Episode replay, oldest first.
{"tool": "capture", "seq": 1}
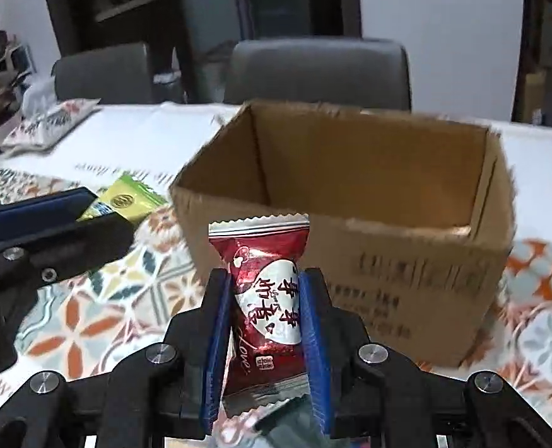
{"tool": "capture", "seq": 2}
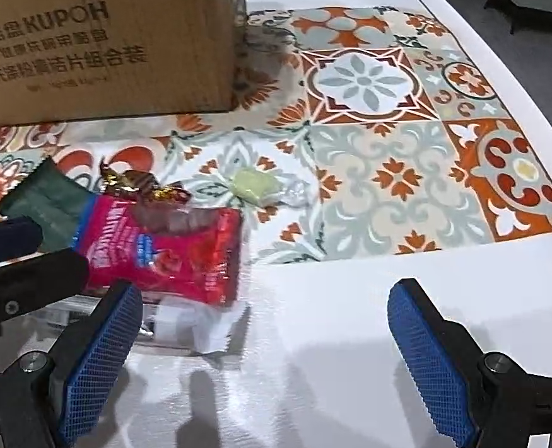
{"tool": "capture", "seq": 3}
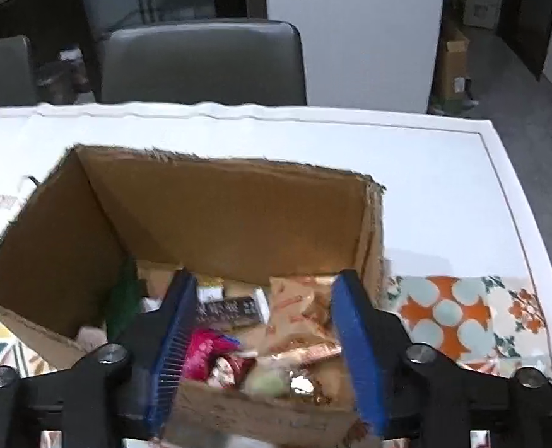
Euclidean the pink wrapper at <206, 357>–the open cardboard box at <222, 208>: 11.6 centimetres
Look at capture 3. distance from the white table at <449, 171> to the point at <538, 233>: 14.3 centimetres
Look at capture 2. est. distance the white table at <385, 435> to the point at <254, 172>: 14.8 centimetres
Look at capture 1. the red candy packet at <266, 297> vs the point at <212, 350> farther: The red candy packet at <266, 297>
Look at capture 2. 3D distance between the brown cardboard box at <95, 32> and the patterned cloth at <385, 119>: 19.4 centimetres
